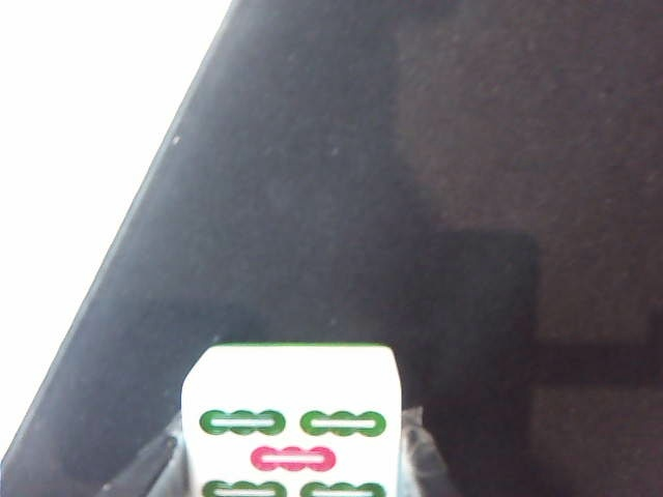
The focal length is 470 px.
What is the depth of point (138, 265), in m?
0.111
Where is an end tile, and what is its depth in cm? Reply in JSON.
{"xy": [292, 434], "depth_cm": 9.2}
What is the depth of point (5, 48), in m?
0.105
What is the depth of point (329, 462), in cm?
9.3
